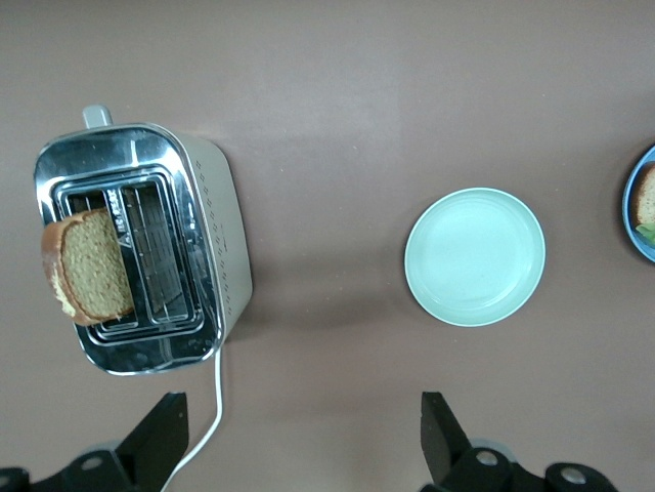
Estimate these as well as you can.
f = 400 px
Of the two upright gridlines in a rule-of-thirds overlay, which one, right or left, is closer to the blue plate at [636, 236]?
right

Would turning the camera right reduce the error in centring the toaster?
no

